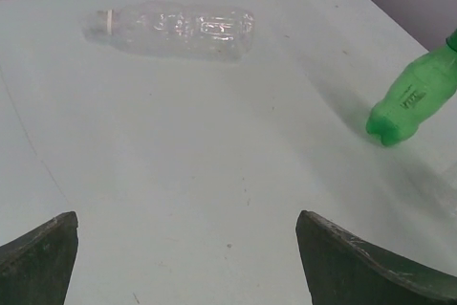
Q1. Which of the green bottle at (431, 79) or the labelled bottle at (148, 28) would a wiper moving downward from the image's top border reach sooner?
A1. the labelled bottle

Q2. A robot computes the horizontal offset from the green bottle at (431, 79) to the labelled bottle at (148, 28) in image pixels, with x increasing rightward. Is that offset positive or negative?
A2. negative

Q3. If the labelled bottle at (148, 28) were pulled directly toward the green bottle at (431, 79), would it move to the right or left in the image?
A3. right

Q4. Reading the picture as a north-up map, is the green bottle at (431, 79) further north than the labelled bottle at (148, 28)?
A4. no

